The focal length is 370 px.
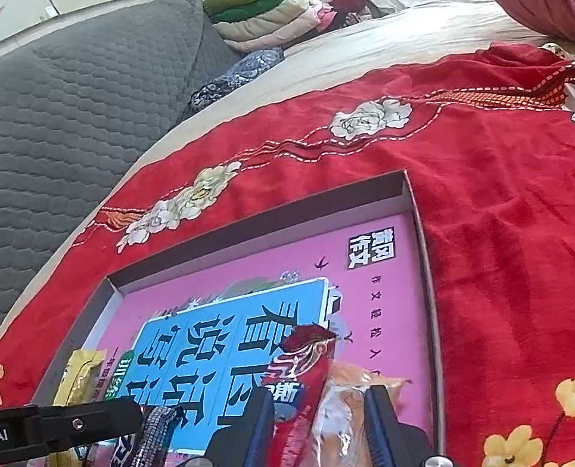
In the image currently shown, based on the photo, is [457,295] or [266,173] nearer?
[457,295]

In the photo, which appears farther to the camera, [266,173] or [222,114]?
[222,114]

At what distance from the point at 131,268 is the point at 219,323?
0.145 meters

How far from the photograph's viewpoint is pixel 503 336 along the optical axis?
13.2 centimetres

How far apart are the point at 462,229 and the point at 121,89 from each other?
117.3 centimetres

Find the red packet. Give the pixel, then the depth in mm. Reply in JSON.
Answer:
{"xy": [297, 392], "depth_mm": 136}

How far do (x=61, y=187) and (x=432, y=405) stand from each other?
0.946 m

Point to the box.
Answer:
[422,303]

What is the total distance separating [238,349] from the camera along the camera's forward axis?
0.206 metres

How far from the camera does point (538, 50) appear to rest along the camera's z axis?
289 mm

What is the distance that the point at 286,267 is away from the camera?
0.253m

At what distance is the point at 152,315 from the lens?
29.1 centimetres

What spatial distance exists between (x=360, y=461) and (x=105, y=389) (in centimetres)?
21.9

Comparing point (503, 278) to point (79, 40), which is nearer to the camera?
point (503, 278)

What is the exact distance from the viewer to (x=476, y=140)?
0.256 m

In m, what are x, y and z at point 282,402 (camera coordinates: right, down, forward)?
(-0.003, 0.066, 0.134)

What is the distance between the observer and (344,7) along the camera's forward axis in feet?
5.926

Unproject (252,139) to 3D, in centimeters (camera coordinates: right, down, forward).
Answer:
(-5.1, -13.8, 52.4)

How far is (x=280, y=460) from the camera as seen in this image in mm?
113
